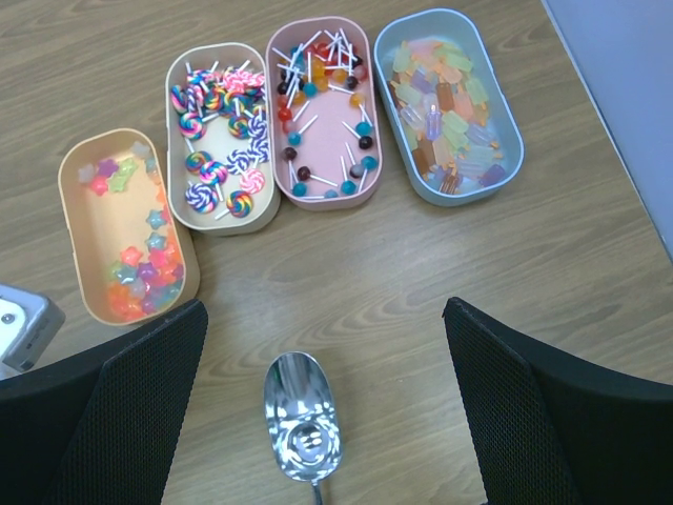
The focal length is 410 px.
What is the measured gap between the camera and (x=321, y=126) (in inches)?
16.79

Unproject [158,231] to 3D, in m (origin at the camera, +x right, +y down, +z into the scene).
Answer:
(-0.185, -0.023, 0.421)

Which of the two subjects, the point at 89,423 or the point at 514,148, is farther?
the point at 514,148

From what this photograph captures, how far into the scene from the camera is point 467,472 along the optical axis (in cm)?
37.0

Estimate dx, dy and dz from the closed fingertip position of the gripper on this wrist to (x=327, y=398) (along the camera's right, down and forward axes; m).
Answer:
(-0.004, 0.097, 0.188)

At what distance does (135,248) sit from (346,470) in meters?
0.300

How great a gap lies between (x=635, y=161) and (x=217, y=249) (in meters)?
0.451

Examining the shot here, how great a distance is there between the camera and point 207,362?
1.322 ft

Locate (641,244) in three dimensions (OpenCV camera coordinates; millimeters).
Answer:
(291, -10, 392)

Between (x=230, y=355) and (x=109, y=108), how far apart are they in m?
0.306

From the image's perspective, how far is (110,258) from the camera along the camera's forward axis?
419 millimetres

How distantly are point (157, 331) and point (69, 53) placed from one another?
0.514 metres

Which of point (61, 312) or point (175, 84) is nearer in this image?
point (61, 312)

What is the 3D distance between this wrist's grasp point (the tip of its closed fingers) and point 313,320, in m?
0.258

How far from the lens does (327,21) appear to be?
41.0cm

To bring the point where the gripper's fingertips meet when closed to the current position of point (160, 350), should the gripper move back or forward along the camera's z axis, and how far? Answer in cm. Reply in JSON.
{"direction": "back", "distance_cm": 3.6}

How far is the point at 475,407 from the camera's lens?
0.386 feet

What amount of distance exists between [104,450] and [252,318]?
32.3 cm

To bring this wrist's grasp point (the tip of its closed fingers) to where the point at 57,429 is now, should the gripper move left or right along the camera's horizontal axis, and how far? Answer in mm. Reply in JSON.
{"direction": "left", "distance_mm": 44}

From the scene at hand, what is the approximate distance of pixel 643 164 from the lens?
1.401 feet

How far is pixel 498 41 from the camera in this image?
1.433 feet

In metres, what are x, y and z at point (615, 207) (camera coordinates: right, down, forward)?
(0.270, -0.046, 0.399)

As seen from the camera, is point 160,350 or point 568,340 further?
point 568,340

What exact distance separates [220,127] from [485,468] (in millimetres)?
413

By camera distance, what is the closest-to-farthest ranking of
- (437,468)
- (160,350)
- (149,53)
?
(160,350) → (437,468) → (149,53)

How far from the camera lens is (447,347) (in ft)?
1.277

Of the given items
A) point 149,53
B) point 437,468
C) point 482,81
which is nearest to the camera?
point 437,468
